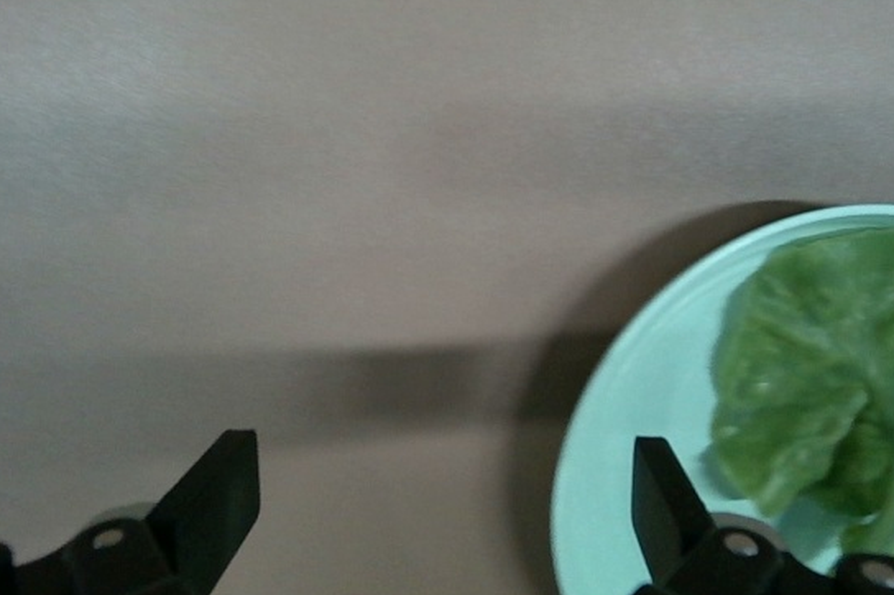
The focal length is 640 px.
Projected onto the approach axis, the distance from the fingertips to the lettuce located at [868, 382] comes to 4.3 centimeters.
Before approaching the lettuce located at [868, 382], the arm must first move 13.5 centimeters right and 0.8 centimeters up.
To bring the fingertips to the green plate located at [646, 401], the gripper must move 6.3 centimeters right, 0.0 centimeters up and 4.5 centimeters forward.
